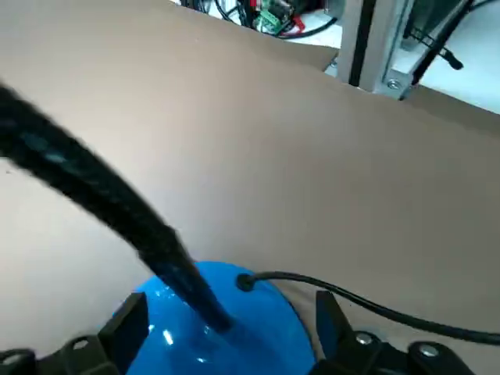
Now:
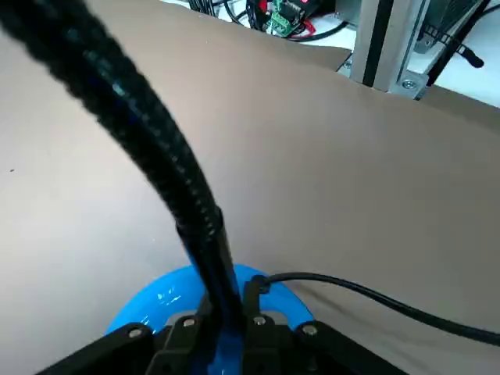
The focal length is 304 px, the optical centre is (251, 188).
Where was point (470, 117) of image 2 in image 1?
[451, 117]
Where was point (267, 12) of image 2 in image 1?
[257, 8]
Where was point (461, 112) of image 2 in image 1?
[443, 112]
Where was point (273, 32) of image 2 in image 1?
[263, 29]
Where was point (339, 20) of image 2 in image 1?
[328, 17]
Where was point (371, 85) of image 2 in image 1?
[357, 85]
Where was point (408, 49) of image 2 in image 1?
[393, 48]
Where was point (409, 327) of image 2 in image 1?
[384, 322]
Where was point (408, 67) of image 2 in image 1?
[394, 66]
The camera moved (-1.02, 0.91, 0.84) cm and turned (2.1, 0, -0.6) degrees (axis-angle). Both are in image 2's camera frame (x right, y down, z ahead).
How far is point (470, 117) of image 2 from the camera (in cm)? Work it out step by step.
Match in image 1: (451, 117)
Lens distortion: small
Corrected for the turn = (451, 117) rotated by (-2.1, 0, 0.6) degrees = (450, 131)
Parallax in x = 450 - 470 = -20 px
Pixels from centre = 450 - 251 = 199 px
Depth = (focal length * move right - pixels from centre * move ahead) / parallax = (304 * (-1.02) - 199 * 0.84) / (-20) = (-310.08 - 167.16) / (-20) = -477.24 / (-20) = 23.9 cm
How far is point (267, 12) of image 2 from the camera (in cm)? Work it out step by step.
Match in image 1: (257, 8)
Lens distortion: small
Corrected for the turn = (257, 8) rotated by (-2.1, 0, 0.6) degrees = (259, 23)
Parallax in y = 23 - 12 = 11 px
Pixels from centre = 23 - 188 = -165 px
Depth = (focal length * move down - pixels from centre * move ahead) / parallax = (304 * 0.91 - (-165) * 0.84) / 11 = (276.64 - (-138.6)) / 11 = 415.24 / 11 = 37.7 cm
